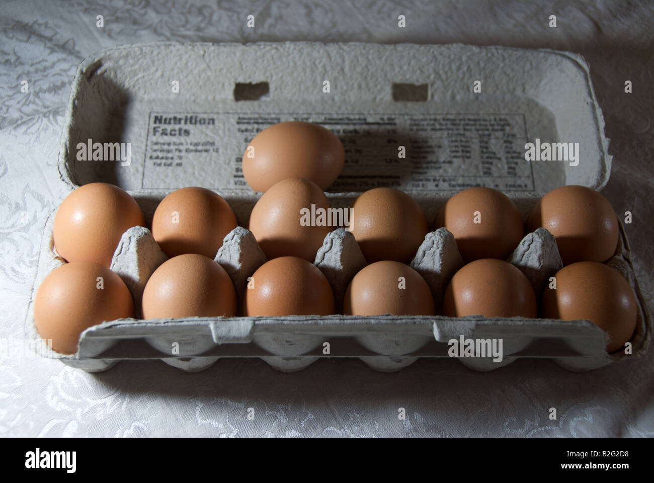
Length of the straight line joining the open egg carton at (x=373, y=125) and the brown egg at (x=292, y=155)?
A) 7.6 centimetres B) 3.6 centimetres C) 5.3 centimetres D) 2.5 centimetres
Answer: A)
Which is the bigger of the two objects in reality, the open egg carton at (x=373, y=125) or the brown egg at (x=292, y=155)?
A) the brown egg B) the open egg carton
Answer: B)
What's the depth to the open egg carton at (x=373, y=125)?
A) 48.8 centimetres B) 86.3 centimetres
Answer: A)
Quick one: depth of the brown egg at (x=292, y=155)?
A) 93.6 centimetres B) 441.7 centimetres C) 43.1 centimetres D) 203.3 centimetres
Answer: C)
